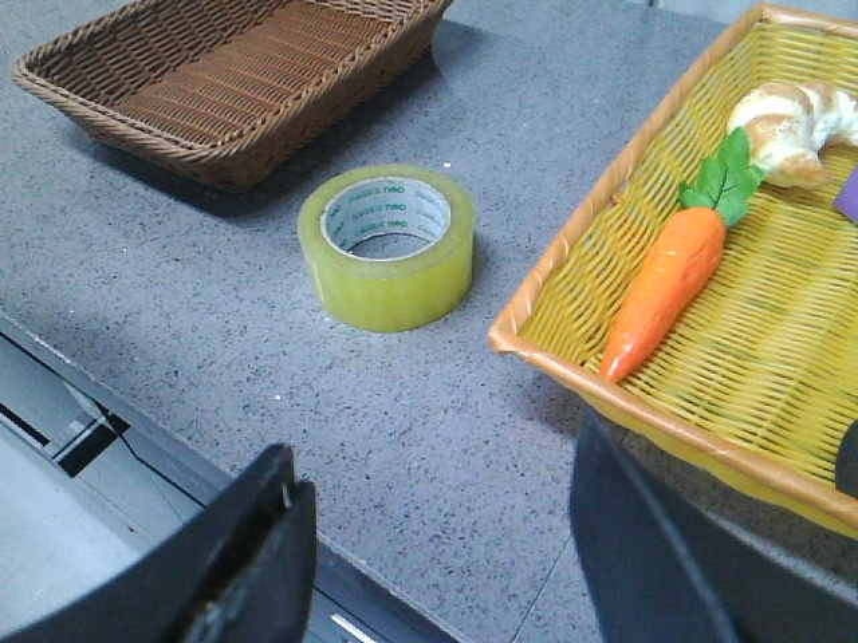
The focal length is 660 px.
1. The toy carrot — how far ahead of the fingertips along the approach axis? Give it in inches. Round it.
11 in
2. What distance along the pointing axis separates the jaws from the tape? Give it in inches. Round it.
11 in
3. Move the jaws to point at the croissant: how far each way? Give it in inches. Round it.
right by 9 in, then up by 1 in
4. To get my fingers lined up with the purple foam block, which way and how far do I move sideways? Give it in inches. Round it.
right by 11 in
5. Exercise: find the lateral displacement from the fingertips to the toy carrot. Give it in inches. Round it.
right by 6 in
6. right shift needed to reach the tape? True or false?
false
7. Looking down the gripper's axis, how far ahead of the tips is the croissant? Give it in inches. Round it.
14 in
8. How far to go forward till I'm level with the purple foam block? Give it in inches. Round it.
13 in
